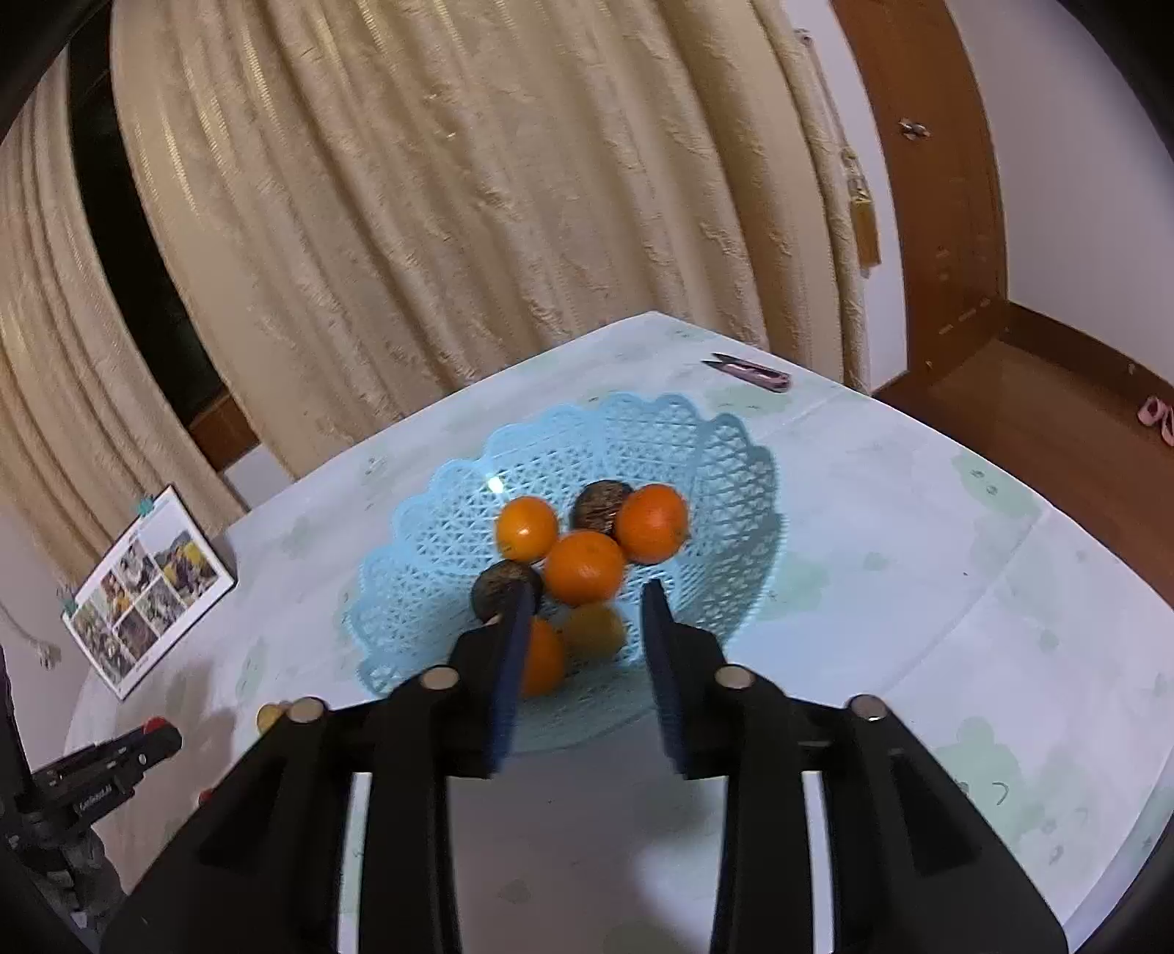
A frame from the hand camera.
(1) State whether the orange near 654,514 lies to the right or left of the pale patterned cloth near 307,164 as seen in the image.
Solution: Right.
(2) What depth direction, closer to the camera or farther from it, takes the orange near 654,514 to the pale patterned cloth near 307,164?
Solution: Farther.
(3) if the fingers only open to 2 centimeters, is the orange near 654,514 too wide for them? Yes or no?
Solution: Yes.
(4) camera-relative depth of the light blue lattice bowl near 409,610 versus the pale patterned cloth near 307,164: closer or farther?
Solution: Closer.
(5) To head to the pale patterned cloth near 307,164, should the orange near 654,514 move down or up in the image?
Solution: Up.
(6) In terms of the image's left and right, which way does the orange near 654,514 go to reach the light blue lattice bowl near 409,610?
Solution: Left.
(7) In this photo, would you say the light blue lattice bowl near 409,610 is down or up from the pale patterned cloth near 307,164?
Solution: Down.
